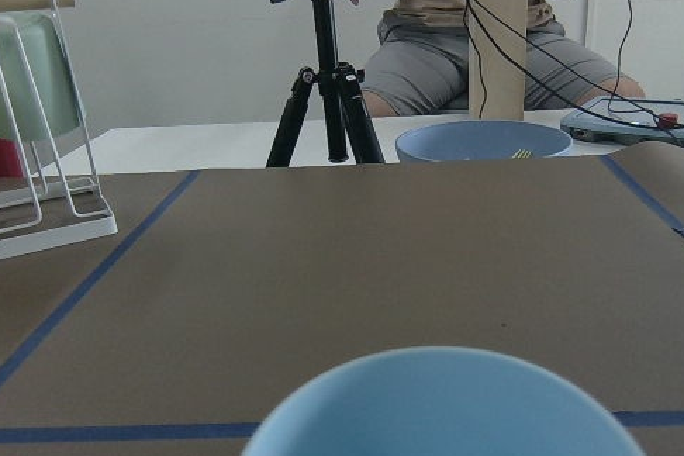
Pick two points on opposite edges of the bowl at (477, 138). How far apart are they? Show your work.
Actual size ~ 19.8 cm
Edges: (396, 142), (570, 137)
Size in pixels = sqrt((570 - 396)**2 + (142 - 137)**2) = 174 px
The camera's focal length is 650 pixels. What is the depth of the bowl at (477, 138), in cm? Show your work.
Depth = focal length * actual size / size in pixels = 650 * 19.8 / 174 = 74.0 cm
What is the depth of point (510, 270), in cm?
41.8
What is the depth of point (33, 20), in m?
0.481
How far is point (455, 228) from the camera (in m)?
0.488
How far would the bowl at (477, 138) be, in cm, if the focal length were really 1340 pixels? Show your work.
Depth = focal length * actual size / size in pixels = 1340 * 19.8 / 174 = 152.5 cm
